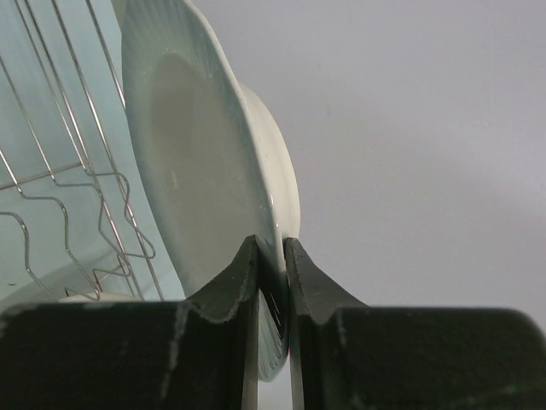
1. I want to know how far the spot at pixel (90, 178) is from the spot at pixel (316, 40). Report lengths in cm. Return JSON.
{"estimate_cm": 27.1}
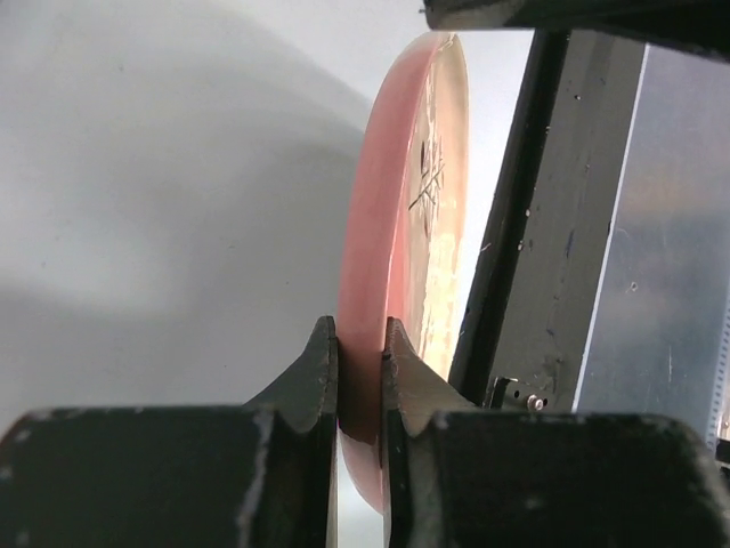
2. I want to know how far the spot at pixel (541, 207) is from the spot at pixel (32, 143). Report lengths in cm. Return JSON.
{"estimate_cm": 34.0}
